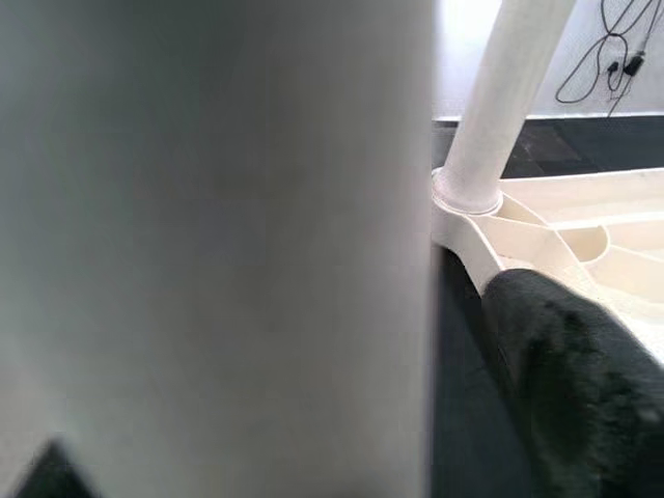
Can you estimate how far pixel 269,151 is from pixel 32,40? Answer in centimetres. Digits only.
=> 4
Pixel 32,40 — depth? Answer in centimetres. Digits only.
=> 7
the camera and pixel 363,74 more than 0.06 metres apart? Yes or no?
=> Yes
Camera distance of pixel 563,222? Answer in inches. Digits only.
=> 12
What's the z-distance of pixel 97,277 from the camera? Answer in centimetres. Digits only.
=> 12
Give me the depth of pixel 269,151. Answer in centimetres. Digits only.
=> 7
